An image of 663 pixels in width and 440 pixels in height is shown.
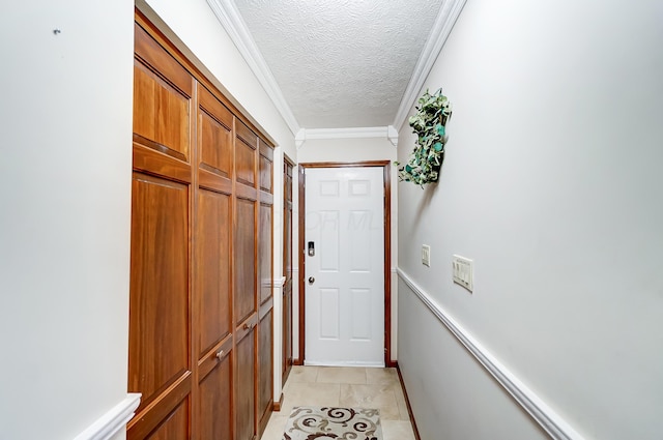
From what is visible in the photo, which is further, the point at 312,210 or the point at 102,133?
the point at 312,210

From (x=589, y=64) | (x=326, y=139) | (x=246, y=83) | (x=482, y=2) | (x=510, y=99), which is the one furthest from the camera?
(x=326, y=139)

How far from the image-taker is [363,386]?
2.63 metres

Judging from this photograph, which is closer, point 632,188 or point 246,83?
point 632,188

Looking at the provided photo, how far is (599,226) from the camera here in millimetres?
544

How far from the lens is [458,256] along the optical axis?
4.07 feet

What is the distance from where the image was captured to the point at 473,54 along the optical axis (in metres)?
1.09

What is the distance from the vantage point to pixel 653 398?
1.47ft

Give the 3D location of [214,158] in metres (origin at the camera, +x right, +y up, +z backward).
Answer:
(-0.52, 0.27, -1.31)

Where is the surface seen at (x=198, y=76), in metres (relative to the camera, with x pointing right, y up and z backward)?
(-0.52, 0.56, -1.16)

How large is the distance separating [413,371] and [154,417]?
5.79 feet

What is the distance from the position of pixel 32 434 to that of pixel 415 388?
6.78ft

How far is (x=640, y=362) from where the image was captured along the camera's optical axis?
466mm

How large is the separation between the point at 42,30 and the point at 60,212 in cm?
31

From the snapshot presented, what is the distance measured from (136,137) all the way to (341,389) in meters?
2.53

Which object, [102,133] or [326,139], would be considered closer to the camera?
[102,133]

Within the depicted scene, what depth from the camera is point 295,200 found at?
3021mm

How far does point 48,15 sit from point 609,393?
1189mm

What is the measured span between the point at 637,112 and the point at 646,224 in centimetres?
18

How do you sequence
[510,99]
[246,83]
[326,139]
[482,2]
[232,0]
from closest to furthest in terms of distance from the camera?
[510,99] < [482,2] < [232,0] < [246,83] < [326,139]

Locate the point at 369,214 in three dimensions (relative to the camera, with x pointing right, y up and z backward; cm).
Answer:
(39, 5, -305)

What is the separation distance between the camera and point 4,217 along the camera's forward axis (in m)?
0.45

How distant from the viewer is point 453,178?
4.26 ft
